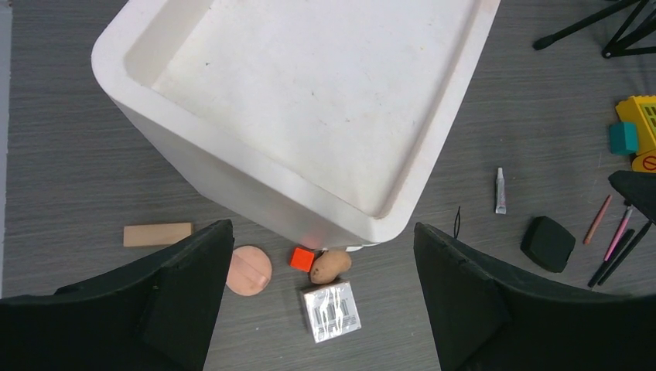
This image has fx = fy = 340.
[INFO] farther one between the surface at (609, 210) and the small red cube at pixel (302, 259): The surface at (609, 210)
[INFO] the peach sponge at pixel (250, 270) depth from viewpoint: 410 mm
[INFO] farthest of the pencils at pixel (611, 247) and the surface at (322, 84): The pencils at pixel (611, 247)
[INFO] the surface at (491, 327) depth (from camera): 79 mm
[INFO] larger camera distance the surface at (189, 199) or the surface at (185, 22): The surface at (189, 199)
